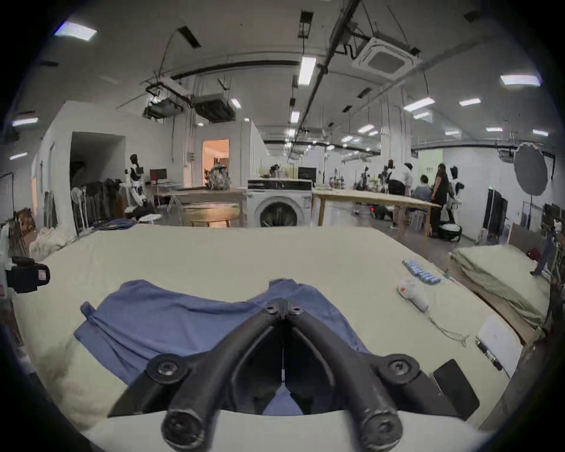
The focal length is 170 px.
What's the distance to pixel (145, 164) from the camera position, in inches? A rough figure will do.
158 in
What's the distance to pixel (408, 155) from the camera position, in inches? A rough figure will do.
198 in
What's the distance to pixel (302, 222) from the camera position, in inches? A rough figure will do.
62 in
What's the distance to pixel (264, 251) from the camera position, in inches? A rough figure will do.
27 in
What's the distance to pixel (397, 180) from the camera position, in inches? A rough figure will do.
115 in
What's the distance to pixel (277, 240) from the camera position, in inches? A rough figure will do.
32 in
